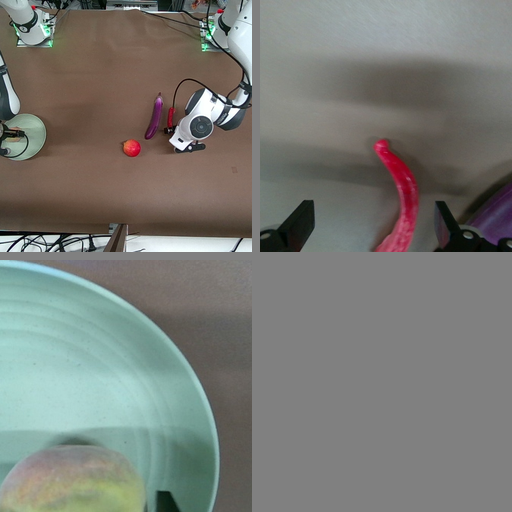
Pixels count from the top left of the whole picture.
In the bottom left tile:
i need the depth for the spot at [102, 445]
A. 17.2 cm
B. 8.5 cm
A
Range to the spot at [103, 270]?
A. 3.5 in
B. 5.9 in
B
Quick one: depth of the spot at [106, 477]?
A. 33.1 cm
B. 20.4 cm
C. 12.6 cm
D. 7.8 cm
C
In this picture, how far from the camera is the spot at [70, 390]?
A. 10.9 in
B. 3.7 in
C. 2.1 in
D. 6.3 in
D
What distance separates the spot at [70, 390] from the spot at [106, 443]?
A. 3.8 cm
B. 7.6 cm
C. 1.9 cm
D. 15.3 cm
A
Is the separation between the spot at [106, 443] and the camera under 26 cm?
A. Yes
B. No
A
